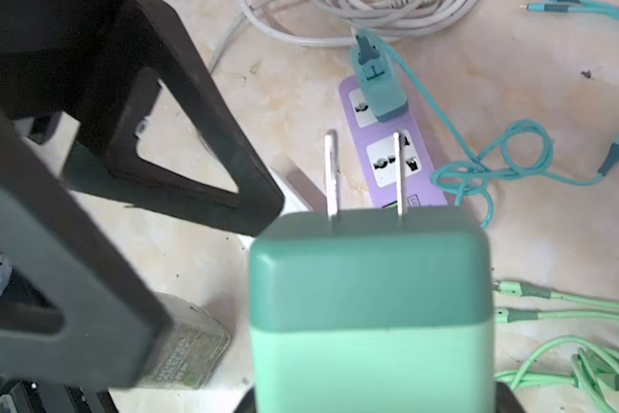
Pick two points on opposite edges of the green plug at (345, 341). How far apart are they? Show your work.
Actual span ≈ 3.9 cm
Opposite edges: (252, 343), (492, 339)
Apparent span = √((492 − 252)² + (343 − 339)²) = 240 px
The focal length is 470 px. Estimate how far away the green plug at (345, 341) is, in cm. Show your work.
Distance from the camera = focal length × actual span / apparent span = 470 × 3.9 / 240 = 7.6 cm
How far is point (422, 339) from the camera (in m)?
0.075
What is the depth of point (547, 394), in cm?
28.1
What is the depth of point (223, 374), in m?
0.337
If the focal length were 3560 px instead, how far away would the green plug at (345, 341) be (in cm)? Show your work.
Distance from the camera = focal length × actual span / apparent span = 3560 × 3.9 / 240 = 57.9 cm
